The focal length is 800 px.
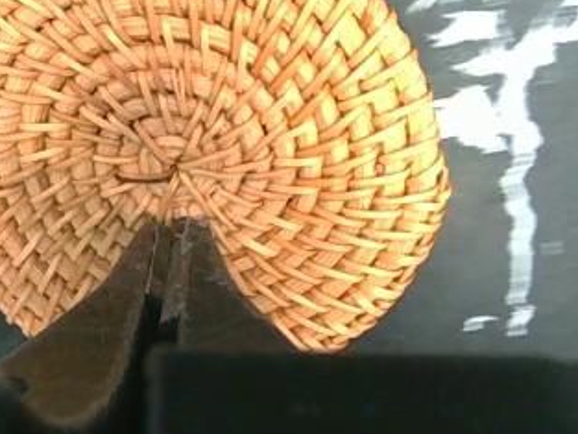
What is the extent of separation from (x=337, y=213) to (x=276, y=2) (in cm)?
3.9

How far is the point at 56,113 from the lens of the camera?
5.49 inches

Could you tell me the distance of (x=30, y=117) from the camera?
0.140 meters

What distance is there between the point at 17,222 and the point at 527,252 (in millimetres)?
97

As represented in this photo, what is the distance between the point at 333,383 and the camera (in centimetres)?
3.5

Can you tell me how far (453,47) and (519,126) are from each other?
0.064 feet

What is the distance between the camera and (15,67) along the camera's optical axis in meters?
0.136

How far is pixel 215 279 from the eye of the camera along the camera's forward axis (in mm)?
111

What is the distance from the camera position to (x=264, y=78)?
136 millimetres

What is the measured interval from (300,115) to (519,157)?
0.043 meters

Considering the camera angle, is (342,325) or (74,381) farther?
(342,325)

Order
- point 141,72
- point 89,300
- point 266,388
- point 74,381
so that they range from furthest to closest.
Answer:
1. point 141,72
2. point 89,300
3. point 74,381
4. point 266,388

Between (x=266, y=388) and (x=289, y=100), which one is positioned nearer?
(x=266, y=388)

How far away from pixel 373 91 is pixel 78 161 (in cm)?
5.4

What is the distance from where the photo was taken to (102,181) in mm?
145

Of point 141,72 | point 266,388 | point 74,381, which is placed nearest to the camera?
point 266,388

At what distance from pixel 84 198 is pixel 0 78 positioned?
2.6cm

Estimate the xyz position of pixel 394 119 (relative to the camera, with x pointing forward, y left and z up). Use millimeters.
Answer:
(139, -18, 17)

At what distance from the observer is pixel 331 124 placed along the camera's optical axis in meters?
0.139

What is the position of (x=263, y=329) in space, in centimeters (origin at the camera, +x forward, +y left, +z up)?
(9.4, 0.3, -1.3)

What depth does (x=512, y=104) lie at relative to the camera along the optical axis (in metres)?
0.146

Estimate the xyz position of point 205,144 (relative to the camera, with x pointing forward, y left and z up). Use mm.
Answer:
(142, 15, 13)

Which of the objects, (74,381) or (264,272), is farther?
(264,272)
